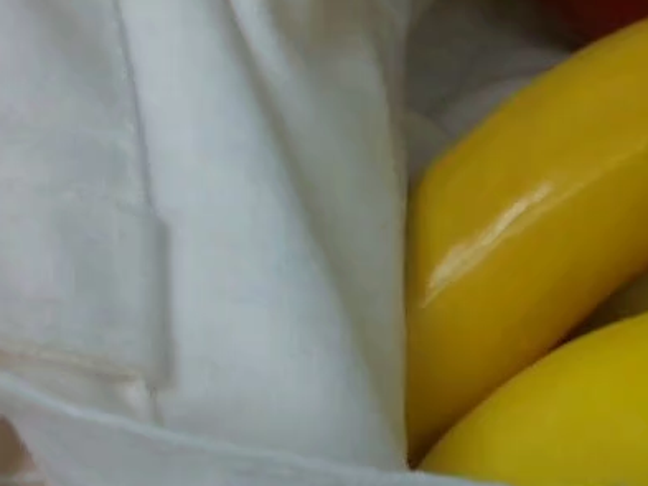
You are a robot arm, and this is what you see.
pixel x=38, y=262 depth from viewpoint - 7 in
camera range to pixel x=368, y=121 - 10 in
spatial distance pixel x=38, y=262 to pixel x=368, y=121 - 3 in
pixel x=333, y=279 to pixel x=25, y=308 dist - 2 in
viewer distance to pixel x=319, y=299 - 8 in
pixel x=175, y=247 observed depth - 8 in
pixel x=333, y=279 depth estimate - 9 in
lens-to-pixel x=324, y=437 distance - 7 in
